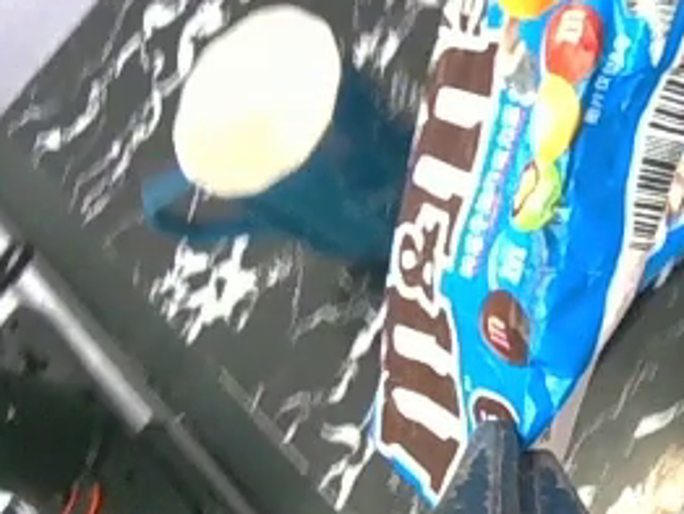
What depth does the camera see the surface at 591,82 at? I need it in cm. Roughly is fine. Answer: The surface at 591,82 sits about 13 centimetres away.
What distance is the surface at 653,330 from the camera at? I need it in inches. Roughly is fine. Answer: It's roughly 17 inches from the lens.
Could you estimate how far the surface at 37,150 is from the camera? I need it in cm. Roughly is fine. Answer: Roughly 70 centimetres from the viewpoint.
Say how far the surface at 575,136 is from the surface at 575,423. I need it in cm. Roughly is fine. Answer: Looks like 32 centimetres.
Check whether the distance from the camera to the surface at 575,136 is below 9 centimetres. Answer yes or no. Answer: no
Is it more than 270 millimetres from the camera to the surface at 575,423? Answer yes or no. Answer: yes
